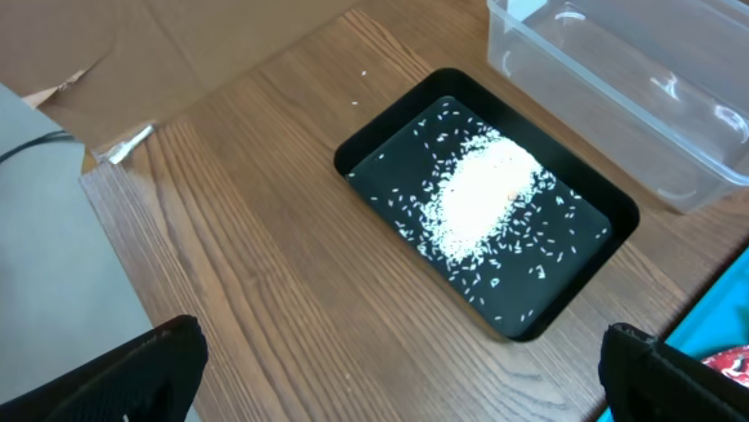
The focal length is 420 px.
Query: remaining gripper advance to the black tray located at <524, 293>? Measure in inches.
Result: 9.9 inches.
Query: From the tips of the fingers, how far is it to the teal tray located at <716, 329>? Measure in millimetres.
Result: 414 millimetres.
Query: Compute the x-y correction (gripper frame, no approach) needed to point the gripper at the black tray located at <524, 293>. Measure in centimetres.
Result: Right 11.7 centimetres; down 19.6 centimetres.
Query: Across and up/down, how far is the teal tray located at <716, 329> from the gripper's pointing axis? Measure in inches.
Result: Right 11.3 inches; down 8.2 inches.
